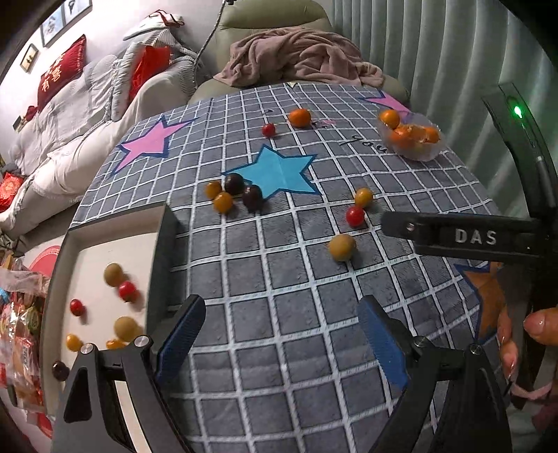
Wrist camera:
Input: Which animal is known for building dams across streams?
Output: The beaver is known for building dams across streams.
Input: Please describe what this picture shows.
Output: A black gripper is positioned above a table with a checked covering, on which small round objects are scattered beside a tray and a clear bowl of orange fruit.
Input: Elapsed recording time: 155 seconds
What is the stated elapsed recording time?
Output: 155 seconds
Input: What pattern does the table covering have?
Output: A grid of light lines
Input: Depth to the point seen at 300,56, please.
Output: about 66.7 cm
Input: Pick the farther one: the dark-rimmed white tray seen at 105,251 or the tablecloth seen at 286,348.
Output: the dark-rimmed white tray
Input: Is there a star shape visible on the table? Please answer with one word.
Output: Yes
